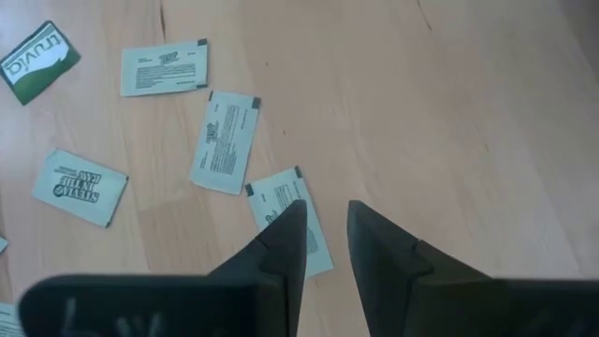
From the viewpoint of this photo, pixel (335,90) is 0.187 metres away.
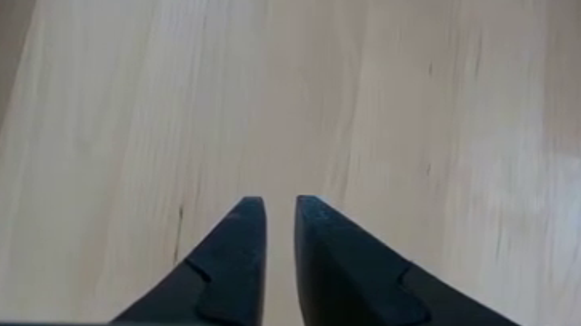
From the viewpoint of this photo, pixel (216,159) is 0.208 metres away.
